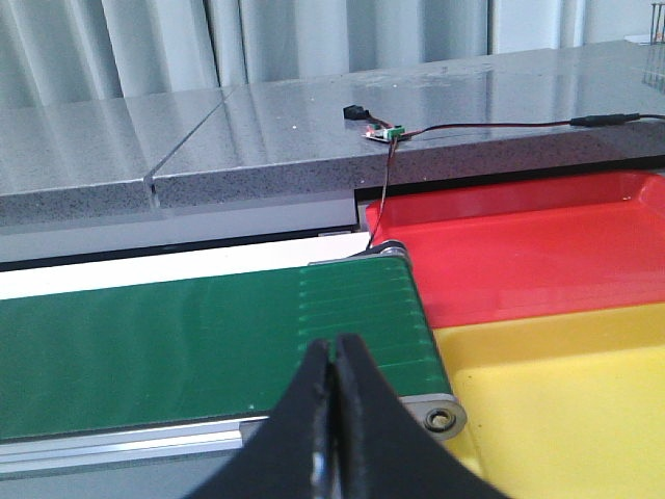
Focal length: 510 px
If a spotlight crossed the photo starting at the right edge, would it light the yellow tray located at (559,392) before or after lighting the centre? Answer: Before
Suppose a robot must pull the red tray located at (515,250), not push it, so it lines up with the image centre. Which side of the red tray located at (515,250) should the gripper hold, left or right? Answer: Left
